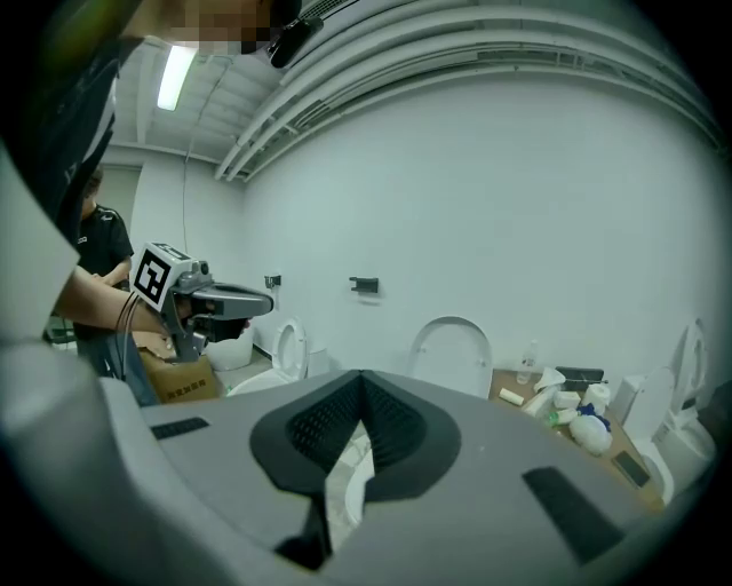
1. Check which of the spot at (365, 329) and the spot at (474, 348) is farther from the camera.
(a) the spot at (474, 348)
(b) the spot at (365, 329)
(b)
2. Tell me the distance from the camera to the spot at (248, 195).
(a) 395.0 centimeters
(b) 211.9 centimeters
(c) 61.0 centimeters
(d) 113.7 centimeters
(b)
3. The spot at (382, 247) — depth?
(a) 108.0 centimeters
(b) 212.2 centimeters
(a)
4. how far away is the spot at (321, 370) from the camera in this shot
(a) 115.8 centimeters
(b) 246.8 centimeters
(a)
